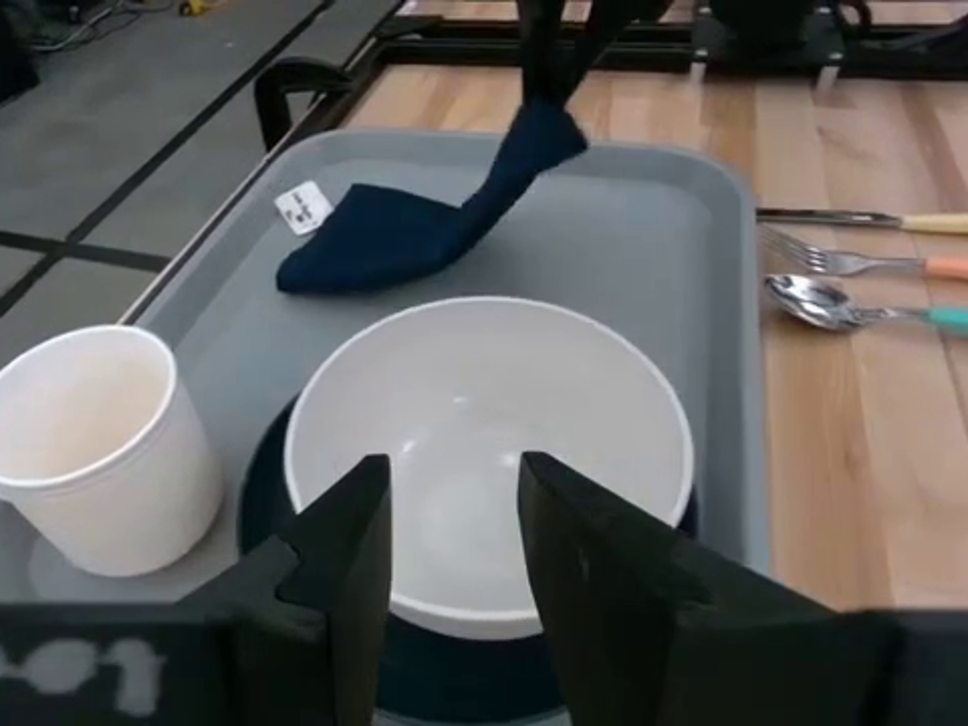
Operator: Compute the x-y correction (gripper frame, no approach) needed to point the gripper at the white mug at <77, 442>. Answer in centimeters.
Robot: 16.2 cm to the left / 8.1 cm down
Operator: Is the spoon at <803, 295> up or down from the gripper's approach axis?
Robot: down
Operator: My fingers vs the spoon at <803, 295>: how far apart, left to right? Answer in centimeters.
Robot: 21.9 cm to the right
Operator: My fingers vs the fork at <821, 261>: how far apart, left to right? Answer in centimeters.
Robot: 25.6 cm to the right
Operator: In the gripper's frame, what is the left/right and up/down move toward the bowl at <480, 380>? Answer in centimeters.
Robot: 2.6 cm to the right / 5.4 cm down
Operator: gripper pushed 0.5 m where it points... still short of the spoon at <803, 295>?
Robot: no
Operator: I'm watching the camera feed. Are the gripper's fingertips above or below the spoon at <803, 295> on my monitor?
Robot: below
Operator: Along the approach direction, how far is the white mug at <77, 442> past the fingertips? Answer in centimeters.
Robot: roughly 17.7 cm
